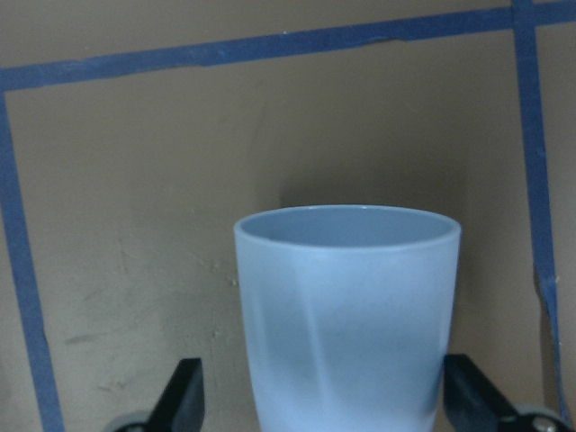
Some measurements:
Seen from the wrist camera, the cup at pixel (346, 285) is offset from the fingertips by 0.5 centimeters right.
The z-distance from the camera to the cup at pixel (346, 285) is 12.5 centimeters.
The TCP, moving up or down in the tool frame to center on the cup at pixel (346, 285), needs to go 4.0 centimeters up.
